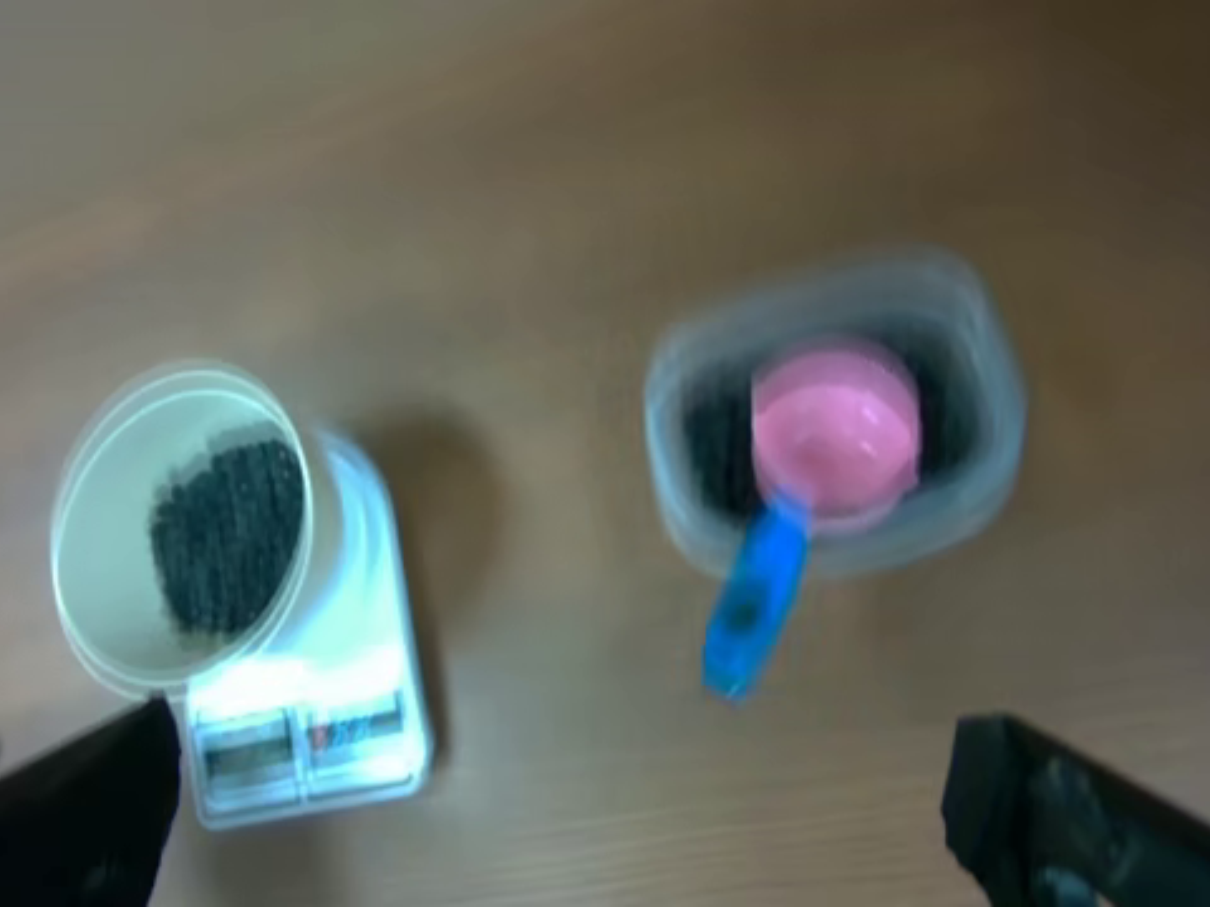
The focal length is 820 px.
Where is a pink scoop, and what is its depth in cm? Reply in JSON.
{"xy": [833, 399], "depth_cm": 38.7}
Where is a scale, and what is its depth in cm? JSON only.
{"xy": [308, 716], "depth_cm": 47.4}
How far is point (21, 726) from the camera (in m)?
0.56
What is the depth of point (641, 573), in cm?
45.5
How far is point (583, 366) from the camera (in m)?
0.49
